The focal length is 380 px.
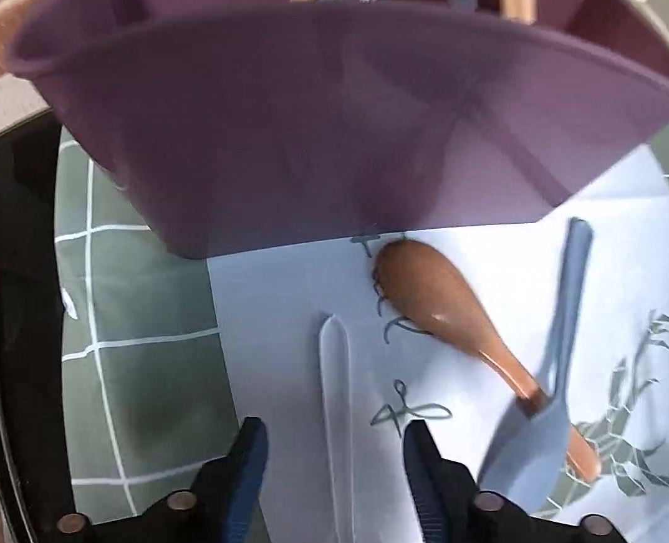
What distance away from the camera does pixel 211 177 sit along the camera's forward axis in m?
0.094

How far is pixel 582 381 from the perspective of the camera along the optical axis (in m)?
0.148

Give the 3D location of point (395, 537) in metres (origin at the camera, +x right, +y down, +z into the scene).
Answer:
(0.024, 0.102, 0.122)

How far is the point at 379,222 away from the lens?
0.144 meters

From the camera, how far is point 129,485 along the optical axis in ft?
0.335

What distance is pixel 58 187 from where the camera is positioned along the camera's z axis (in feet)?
0.438

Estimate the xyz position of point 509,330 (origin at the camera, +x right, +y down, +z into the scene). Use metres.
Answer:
(0.075, 0.023, 0.150)

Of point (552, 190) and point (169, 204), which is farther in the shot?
point (552, 190)

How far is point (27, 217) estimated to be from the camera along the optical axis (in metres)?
0.140

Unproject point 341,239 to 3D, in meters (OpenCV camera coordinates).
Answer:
(0.003, -0.013, 0.153)

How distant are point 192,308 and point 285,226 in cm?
4.7

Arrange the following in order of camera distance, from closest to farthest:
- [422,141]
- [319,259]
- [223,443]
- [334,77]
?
1. [334,77]
2. [422,141]
3. [223,443]
4. [319,259]

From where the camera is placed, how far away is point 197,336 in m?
0.136

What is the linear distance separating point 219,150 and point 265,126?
0.013 m

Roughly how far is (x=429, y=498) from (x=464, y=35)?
0.103 metres

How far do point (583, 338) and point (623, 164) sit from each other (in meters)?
0.131

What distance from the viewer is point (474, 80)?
0.237 feet

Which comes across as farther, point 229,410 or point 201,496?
point 229,410

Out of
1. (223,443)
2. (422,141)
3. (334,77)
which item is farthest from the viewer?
(223,443)

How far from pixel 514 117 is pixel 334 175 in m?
0.052

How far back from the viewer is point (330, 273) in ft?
0.488

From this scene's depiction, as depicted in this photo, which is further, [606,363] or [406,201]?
[606,363]

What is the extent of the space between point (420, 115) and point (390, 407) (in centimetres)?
10.3
